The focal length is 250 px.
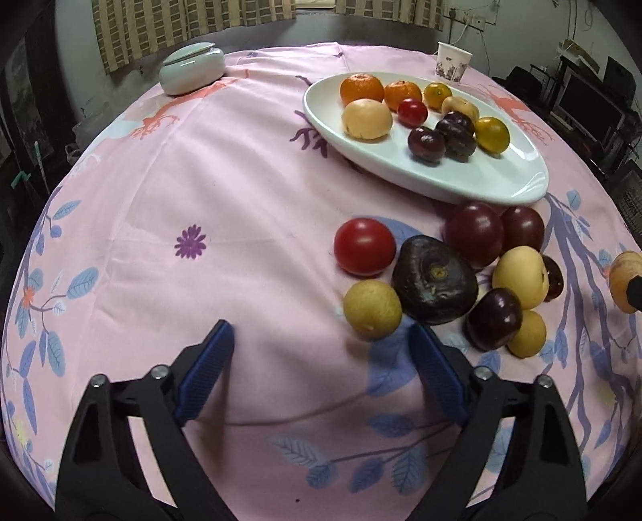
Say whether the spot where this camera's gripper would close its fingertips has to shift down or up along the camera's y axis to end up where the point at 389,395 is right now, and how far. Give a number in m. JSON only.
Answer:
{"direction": "down", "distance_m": 0.030}

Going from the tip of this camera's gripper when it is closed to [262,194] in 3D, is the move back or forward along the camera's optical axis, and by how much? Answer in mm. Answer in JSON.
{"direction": "forward", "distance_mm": 40}

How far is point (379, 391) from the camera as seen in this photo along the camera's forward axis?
0.323 feet

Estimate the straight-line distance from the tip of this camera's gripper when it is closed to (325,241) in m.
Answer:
0.045

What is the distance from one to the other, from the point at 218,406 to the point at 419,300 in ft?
0.355

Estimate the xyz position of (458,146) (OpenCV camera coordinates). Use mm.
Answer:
(117, -92, 173)

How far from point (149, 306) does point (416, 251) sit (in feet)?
0.515

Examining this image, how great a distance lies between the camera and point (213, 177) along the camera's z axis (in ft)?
0.598

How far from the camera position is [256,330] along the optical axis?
0.384 feet

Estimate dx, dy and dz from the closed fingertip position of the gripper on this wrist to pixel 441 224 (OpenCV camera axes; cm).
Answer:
(8.3, -5.6, 2.4)

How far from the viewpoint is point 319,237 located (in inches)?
5.86

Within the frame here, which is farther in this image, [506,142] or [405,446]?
[506,142]

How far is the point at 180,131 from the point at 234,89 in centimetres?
12.6

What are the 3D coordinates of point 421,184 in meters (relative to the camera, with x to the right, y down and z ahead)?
(0.061, -0.042, 0.137)

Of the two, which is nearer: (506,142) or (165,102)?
(506,142)

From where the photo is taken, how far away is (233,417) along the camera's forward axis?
0.303ft

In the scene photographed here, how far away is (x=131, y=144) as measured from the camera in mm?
237

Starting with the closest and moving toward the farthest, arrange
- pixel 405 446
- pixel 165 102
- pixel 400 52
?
1. pixel 405 446
2. pixel 165 102
3. pixel 400 52

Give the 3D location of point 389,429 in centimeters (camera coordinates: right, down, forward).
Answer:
(3.1, 7.9, 8.8)

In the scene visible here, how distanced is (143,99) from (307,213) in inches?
20.46

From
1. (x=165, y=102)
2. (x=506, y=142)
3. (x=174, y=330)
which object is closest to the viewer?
(x=174, y=330)

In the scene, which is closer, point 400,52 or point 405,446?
point 405,446

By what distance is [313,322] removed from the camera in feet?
0.391

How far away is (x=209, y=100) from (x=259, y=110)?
0.118 metres

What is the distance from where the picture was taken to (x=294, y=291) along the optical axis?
0.422 feet

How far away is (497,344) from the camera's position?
9.3 cm

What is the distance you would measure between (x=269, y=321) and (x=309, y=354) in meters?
0.026
